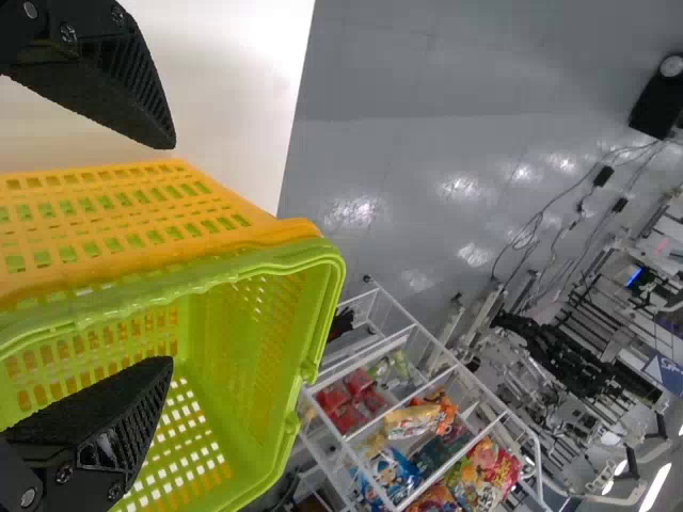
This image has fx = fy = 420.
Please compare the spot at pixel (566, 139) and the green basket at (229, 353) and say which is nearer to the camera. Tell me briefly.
The green basket at (229, 353), by the look of it.
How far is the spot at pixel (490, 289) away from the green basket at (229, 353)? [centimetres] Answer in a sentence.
It's about 370 centimetres.
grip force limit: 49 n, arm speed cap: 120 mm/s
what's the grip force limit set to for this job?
the grip force limit is 49 n.
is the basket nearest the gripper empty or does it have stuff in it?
it looks empty
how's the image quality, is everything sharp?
it's a bit soft and grainy, especially in the background, but bright enough to make things out.
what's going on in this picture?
a gripper's two black fingers are at a pair of nested plastic baskets on a white surface, with a rack of colourful packets and some equipment on the grey floor beyond.
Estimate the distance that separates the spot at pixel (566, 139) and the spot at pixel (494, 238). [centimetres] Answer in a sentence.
It's about 83 centimetres.
